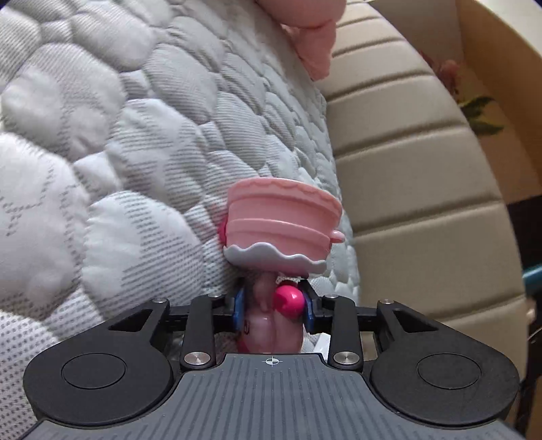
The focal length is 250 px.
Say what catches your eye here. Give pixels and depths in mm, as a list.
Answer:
- pink container [283, 230]: 119 mm
- bed [101, 169]: 93 mm

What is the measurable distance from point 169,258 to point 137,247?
0.021 m

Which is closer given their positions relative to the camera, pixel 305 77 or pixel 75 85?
pixel 75 85

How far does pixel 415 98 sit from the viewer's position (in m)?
0.450

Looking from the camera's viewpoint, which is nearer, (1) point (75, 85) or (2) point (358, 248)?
(1) point (75, 85)

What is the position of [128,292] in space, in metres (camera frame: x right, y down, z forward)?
(-0.061, 0.030, 0.093)

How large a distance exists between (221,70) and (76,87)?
5.60 inches

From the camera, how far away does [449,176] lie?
0.377 m

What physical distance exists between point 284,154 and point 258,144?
0.052 meters

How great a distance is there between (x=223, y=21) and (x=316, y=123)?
0.253 m

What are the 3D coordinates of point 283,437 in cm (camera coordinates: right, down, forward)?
(0.2, 4.3, 3.6)

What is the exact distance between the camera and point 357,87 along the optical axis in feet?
1.735

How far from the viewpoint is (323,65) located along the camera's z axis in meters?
0.503

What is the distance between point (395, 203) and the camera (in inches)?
16.23

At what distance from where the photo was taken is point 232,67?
21.1 cm

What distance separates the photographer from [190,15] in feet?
0.566

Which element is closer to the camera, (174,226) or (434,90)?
(174,226)

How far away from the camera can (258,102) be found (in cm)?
24.2
